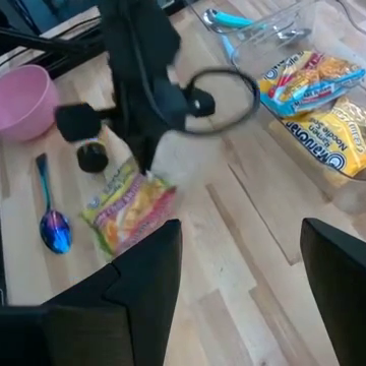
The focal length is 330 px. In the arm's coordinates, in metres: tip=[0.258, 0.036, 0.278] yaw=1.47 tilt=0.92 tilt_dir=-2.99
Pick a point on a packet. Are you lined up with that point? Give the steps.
Packet: at (130, 211)
Where the gripper would land if lowered straight down: (311, 329)
Offset right in the image ~ -0.207 m
Offset up in the image ~ 0.141 m
Image right, in the arm's axes = (cos(yaw), sin(yaw)) = (cos(1.47), sin(1.47)) = (0.101, 0.995)
Image up, in the arm's axes = (-sin(yaw), cos(yaw)) = (-0.995, 0.101)
Move = offset right * image right + offset up * image up = -0.207 * (0.101, 0.995) + 0.141 * (-0.995, 0.101) = (-0.161, -0.192) m
New position = tip + move = (0.258, 0.036) + (-0.161, -0.192) = (0.097, -0.156) m
Length of the move = sqrt((-0.161)**2 + (-0.192)**2) = 0.251 m
Lined up (within 0.02 m)? 0.251 >= 0.02, so no
